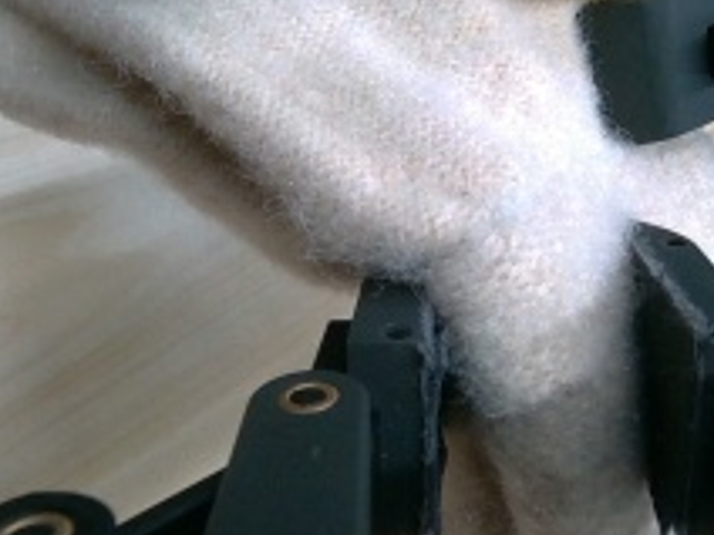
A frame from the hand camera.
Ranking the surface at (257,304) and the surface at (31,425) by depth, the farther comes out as the surface at (257,304).
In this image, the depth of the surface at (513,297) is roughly 83mm.
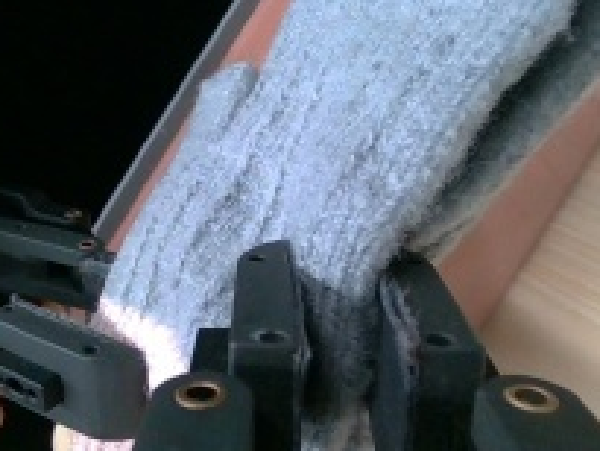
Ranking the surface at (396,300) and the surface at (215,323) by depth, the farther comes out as the surface at (215,323).
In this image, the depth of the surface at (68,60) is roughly 878mm.
